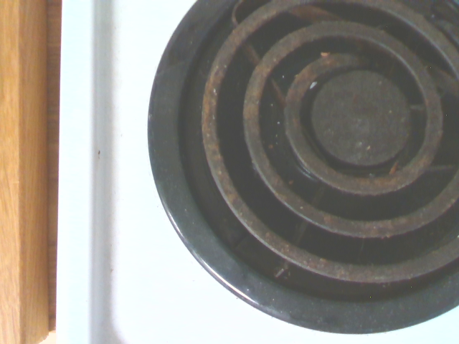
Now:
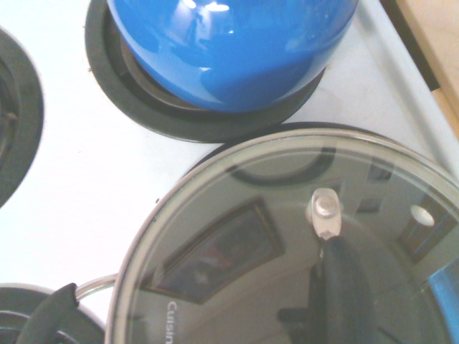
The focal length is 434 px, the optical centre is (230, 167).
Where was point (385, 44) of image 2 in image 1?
out of view
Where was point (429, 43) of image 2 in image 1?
out of view
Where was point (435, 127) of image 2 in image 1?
out of view
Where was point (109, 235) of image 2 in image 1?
out of view
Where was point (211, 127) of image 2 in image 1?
out of view
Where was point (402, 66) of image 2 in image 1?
out of view
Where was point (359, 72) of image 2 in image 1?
out of view
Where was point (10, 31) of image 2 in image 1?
out of view
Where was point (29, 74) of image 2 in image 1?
out of view
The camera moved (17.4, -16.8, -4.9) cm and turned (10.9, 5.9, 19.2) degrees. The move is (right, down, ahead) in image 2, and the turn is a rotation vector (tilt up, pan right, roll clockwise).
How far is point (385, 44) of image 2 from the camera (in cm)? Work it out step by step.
Same point in image 1: out of view, so can't triangulate
Depth by eye ≈ 38.6 cm
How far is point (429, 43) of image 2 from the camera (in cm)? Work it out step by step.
Same point in image 1: out of view, so can't triangulate
Depth by eye ≈ 38.8 cm
